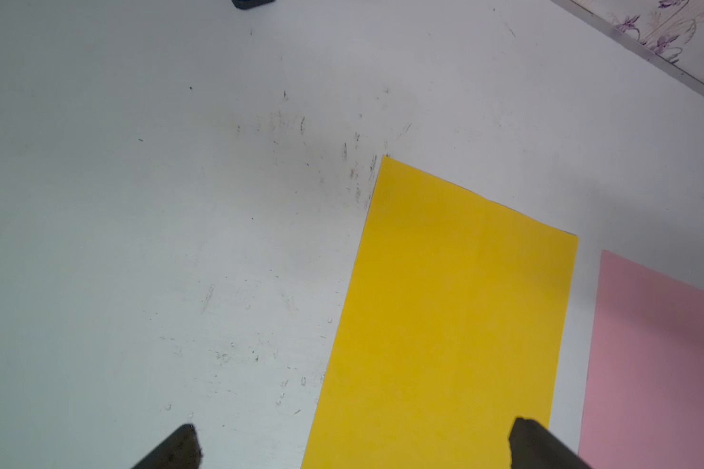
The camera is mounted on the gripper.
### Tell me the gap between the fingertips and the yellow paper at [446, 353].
19 cm from the fingertips.

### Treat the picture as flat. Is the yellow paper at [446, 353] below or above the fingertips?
The yellow paper at [446, 353] appears above the fingertips in the picture.

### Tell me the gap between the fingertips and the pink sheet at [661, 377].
40 cm from the fingertips.

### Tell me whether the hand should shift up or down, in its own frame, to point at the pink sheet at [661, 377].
For pointing at the pink sheet at [661, 377], the required vertical shift in gripper coordinates is down.

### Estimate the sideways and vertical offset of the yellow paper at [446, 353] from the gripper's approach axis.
Move 7 cm to the right and 10 cm down.

